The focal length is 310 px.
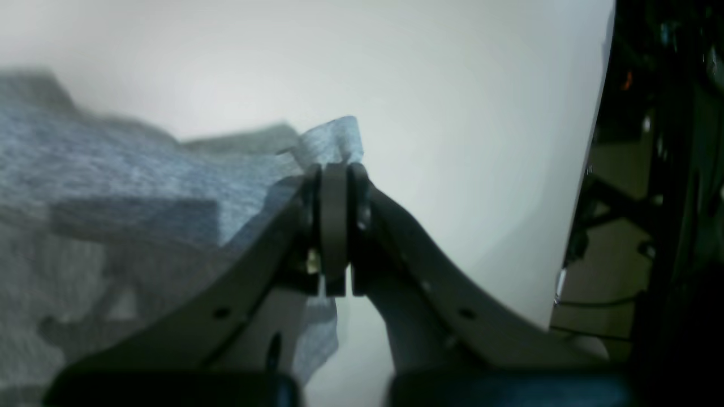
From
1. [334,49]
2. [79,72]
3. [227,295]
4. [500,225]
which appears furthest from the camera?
[500,225]

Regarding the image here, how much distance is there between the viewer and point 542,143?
34.0cm

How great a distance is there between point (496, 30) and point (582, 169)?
0.21 metres

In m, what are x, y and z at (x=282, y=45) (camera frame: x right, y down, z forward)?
(-0.052, -0.104, 0.204)

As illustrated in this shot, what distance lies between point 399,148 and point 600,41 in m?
0.32

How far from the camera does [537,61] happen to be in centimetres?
31.9

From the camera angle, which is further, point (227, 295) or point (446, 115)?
point (446, 115)

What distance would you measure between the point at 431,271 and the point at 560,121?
0.37 meters

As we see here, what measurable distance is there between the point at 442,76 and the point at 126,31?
0.22m

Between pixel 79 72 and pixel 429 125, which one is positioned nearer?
pixel 79 72

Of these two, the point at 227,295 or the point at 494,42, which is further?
the point at 494,42

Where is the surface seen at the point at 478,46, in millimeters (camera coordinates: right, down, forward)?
(106, -143, 280)

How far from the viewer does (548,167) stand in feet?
1.15

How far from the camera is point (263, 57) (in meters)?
0.20

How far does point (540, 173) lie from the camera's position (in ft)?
1.13

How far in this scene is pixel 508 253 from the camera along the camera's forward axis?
333 millimetres

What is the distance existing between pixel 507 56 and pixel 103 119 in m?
0.32

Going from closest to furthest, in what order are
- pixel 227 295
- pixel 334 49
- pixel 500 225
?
pixel 227 295 < pixel 334 49 < pixel 500 225

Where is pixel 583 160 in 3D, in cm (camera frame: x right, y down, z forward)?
(27.4, -5.3, 38.0)

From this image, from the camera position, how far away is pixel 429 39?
255 millimetres

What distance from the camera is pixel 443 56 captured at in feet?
0.86

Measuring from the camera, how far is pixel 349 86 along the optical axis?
0.750 ft

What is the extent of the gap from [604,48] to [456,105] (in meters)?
0.26
